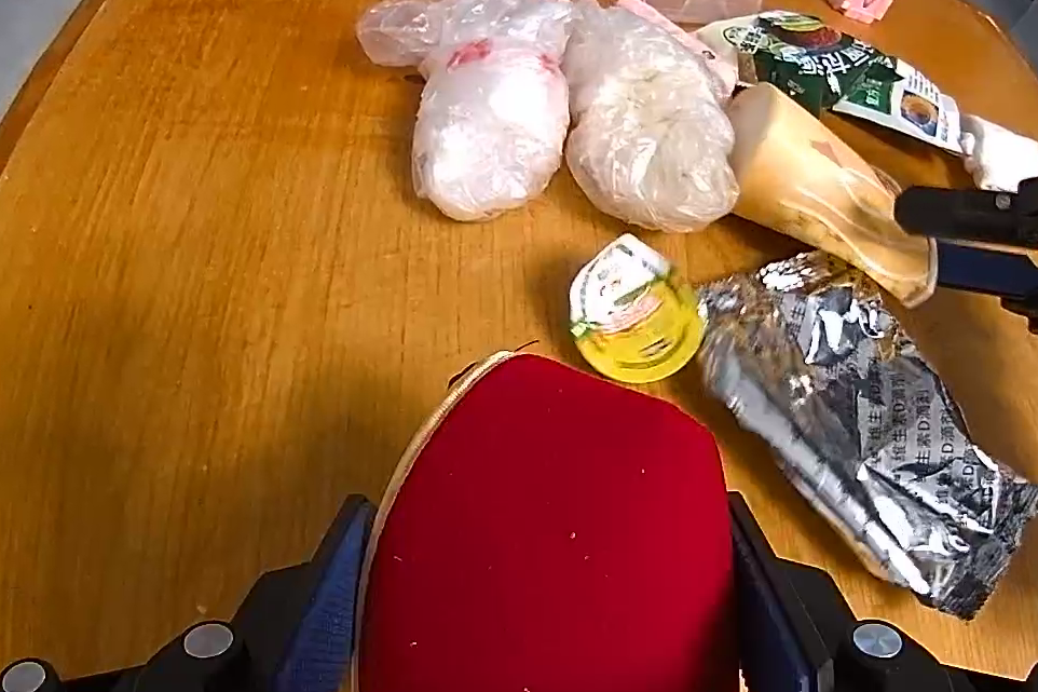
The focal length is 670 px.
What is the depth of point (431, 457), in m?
0.094
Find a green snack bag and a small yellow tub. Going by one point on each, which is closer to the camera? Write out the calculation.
Green snack bag: pixel (824, 67), depth ~ 27.3 cm
Small yellow tub: pixel (636, 310), depth ~ 19.7 cm
Comparison: 19.7 < 27.3
Closer to the camera: small yellow tub
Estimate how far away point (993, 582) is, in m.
0.174
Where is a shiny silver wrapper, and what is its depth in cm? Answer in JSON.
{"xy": [857, 418], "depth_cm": 19.0}
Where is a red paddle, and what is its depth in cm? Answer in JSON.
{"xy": [549, 623], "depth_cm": 8.3}
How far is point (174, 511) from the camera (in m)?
0.150
